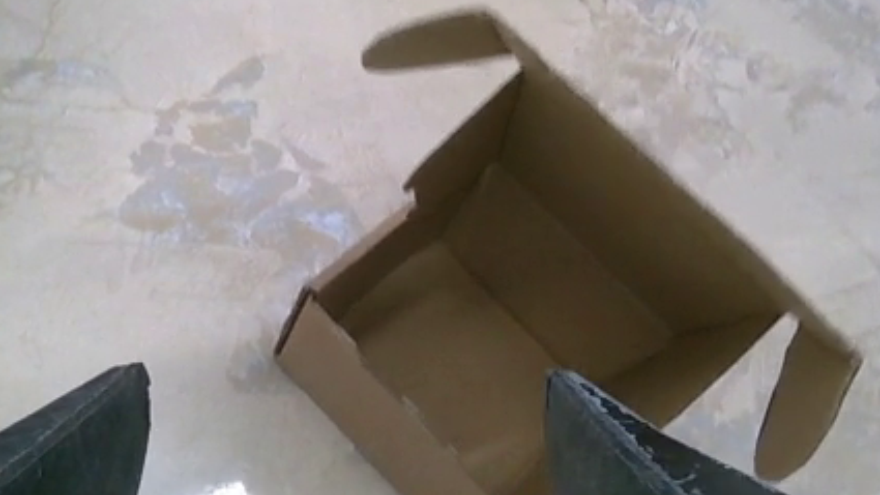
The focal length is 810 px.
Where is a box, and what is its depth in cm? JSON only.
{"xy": [543, 249], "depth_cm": 33.3}
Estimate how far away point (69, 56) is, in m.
0.365
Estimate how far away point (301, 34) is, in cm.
41.7
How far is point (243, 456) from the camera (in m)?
0.301
